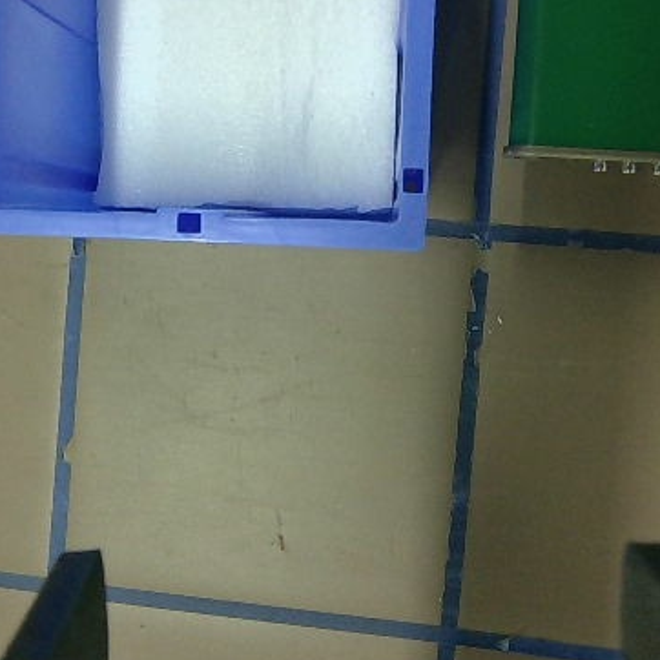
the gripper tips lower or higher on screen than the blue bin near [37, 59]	lower
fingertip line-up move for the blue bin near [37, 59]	left by 14 cm and up by 13 cm
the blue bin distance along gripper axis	26 cm
